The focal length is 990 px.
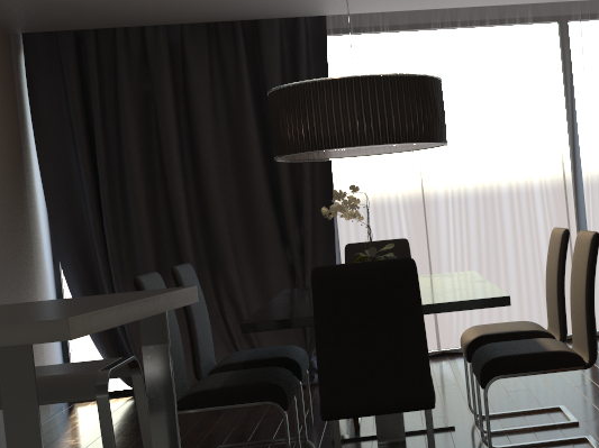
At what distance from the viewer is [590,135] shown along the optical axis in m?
7.35

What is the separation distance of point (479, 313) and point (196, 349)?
10.00 ft

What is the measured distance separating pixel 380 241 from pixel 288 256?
5.40ft

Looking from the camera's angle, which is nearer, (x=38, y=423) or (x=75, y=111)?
(x=38, y=423)

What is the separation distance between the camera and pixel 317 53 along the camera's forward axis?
7.15 meters

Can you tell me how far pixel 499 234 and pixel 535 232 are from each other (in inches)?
11.1

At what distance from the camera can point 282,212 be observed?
728 centimetres

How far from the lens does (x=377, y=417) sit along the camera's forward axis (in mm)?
4186

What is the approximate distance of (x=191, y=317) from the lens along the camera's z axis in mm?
4857

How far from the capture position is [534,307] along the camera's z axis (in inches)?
288

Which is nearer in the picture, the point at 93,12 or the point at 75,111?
the point at 93,12

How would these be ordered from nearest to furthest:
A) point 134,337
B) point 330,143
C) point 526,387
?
point 330,143 < point 526,387 < point 134,337

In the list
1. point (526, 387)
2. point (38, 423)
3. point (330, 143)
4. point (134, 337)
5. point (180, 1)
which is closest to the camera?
point (38, 423)

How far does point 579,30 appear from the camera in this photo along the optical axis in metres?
7.29

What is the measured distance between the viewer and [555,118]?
7.30 m

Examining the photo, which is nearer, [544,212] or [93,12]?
[93,12]

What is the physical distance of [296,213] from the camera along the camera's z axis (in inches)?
283

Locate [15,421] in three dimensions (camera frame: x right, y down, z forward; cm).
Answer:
(-50, 35, 190)

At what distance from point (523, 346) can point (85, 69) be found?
4144 millimetres

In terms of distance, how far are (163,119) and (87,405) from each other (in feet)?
6.61

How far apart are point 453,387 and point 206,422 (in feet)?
4.86

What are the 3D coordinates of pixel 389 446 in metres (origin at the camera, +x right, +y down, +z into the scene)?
(0.38, 0.94, 4.18)

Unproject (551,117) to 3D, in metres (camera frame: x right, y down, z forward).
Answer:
(1.90, -0.81, 7.32)
